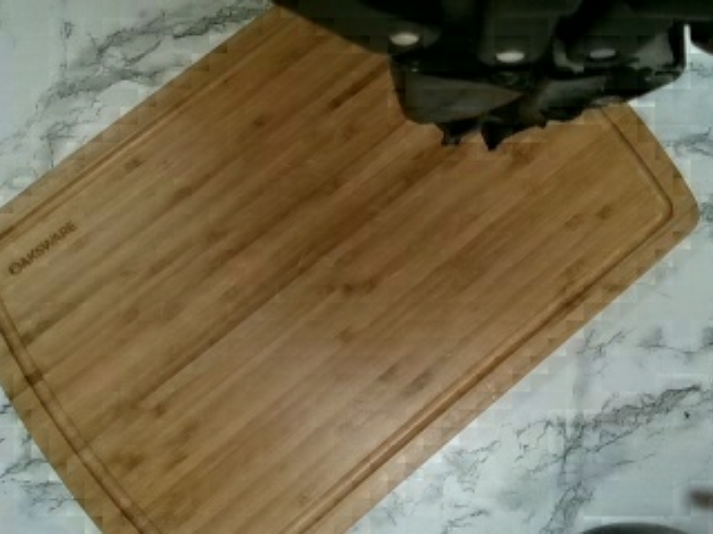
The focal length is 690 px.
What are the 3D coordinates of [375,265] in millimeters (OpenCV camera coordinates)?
(12, -1, 432)

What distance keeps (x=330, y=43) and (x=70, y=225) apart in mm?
210

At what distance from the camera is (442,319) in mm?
424

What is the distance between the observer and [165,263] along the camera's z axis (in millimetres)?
437

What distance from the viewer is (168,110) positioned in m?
0.457

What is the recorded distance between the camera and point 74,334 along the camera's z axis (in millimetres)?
430

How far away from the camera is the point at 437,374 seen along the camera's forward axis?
0.419 meters

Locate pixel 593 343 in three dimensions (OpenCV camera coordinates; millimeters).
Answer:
(147, 48, 429)

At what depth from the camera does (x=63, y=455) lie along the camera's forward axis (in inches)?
16.43

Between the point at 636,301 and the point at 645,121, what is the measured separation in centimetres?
12.5

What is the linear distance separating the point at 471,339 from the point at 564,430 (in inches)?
3.07

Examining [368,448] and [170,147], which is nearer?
[368,448]

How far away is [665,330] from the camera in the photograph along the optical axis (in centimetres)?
43.2

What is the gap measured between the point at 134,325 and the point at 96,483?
96mm

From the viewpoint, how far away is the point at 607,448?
41.6 centimetres

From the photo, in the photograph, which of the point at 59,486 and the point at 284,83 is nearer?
the point at 59,486

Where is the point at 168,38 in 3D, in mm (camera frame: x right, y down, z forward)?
(-134, -163, 489)

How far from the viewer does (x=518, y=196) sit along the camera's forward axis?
0.439m

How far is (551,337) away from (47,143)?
0.360 m

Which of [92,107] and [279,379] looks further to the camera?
[92,107]

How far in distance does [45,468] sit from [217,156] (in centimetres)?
22.0
